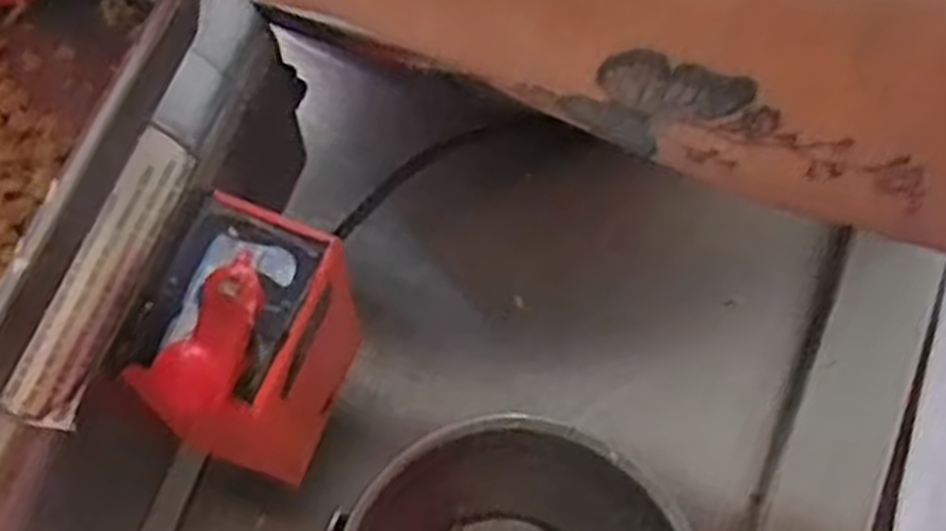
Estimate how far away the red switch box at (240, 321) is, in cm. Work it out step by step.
Opposite edges: (302, 223), (206, 457)
True span ≈ 9.4 cm
Apparent span = sqrt((302 - 206)^2 + (457 - 223)^2) = 253 px
Focal length ≈ 1090 px
Distance from the camera = focal length * true span / apparent span = 1090 * 9.4 / 253 = 40.5 cm
